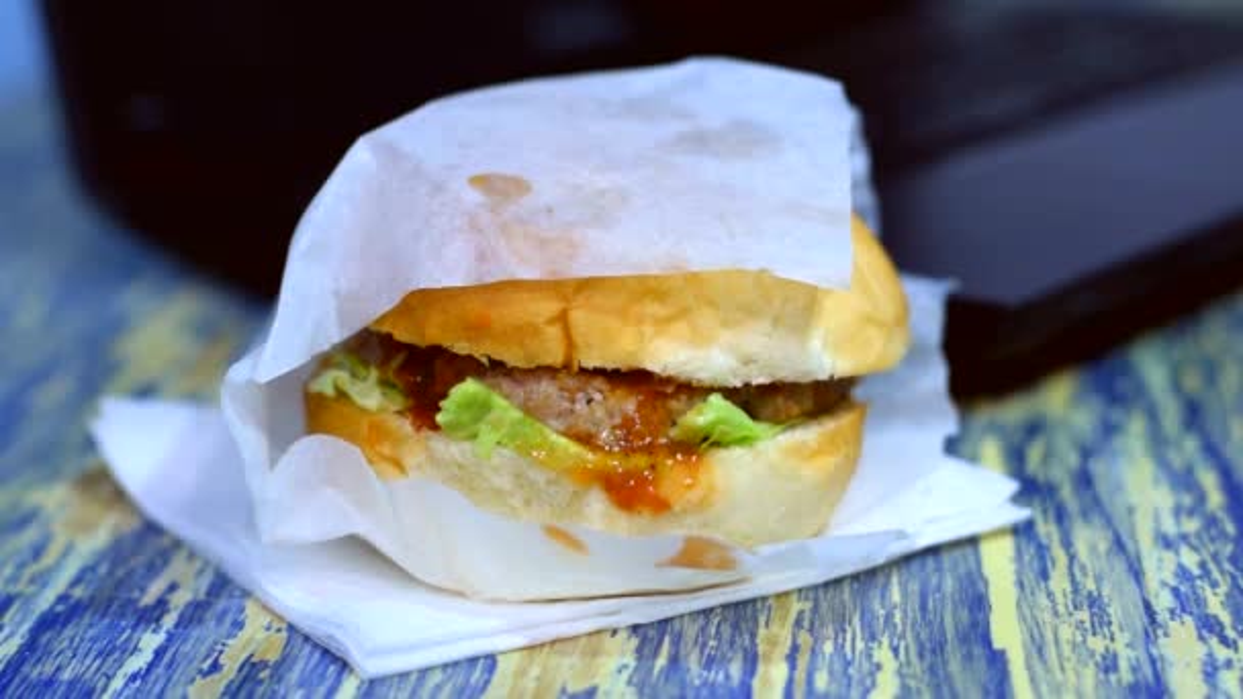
<question>Estimate the distance between the camera and the surface at (1147, 334). Reply in plain English.</question>
<answer>Its depth is about 63.4 cm.</answer>
<question>Quick one: depth of the hamburger? Reply in plain English.</question>
<answer>Its depth is about 45.5 cm.</answer>
<question>Checking: how far is the burger bottom bun seen at (694, 497) from my camera right now? Reply in plain English.</question>
<answer>It's about 45.3 cm away.</answer>
